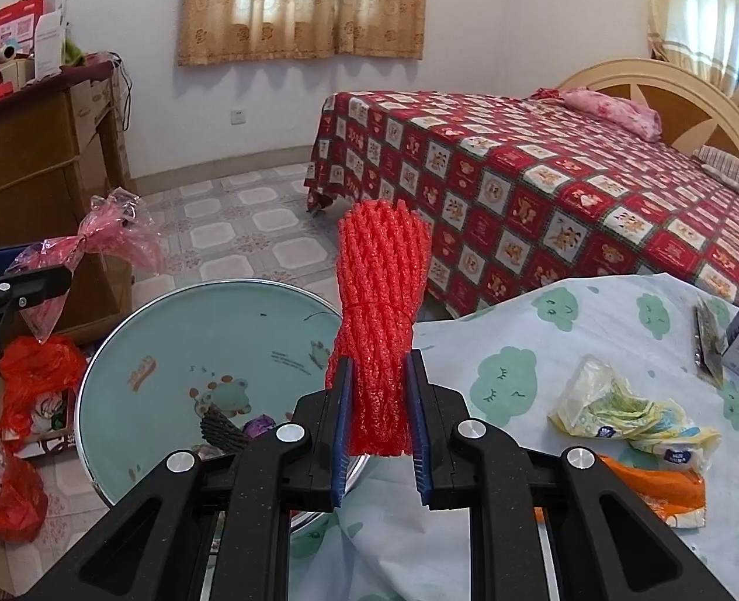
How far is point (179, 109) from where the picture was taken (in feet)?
5.066

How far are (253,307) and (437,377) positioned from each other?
0.171m

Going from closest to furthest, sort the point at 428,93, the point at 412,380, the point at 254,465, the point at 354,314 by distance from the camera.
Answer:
the point at 254,465, the point at 412,380, the point at 354,314, the point at 428,93

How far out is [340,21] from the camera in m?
1.583

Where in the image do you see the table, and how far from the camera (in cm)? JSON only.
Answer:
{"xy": [457, 572], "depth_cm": 12.9}

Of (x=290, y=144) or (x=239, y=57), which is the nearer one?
(x=239, y=57)

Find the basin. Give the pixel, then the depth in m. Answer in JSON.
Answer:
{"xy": [158, 335], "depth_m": 0.276}

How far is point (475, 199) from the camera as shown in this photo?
29.99 inches

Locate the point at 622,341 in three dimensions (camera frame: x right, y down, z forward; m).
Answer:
(0.214, 0.039, 0.251)

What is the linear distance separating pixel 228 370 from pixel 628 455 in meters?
0.362

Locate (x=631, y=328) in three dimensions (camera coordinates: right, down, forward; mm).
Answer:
(236, 30, 263)

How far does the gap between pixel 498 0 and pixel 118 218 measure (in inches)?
121.42

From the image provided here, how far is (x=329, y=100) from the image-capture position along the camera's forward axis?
1.229m

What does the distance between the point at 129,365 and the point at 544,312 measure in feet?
1.145

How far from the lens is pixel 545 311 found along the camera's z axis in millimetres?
277

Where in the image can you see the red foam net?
(380, 323)

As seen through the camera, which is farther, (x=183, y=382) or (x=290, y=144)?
(x=290, y=144)

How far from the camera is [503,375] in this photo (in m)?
0.225

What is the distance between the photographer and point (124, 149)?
139.0cm

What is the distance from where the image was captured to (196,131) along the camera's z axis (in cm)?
168.9

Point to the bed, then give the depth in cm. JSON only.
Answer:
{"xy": [555, 194], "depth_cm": 57.7}
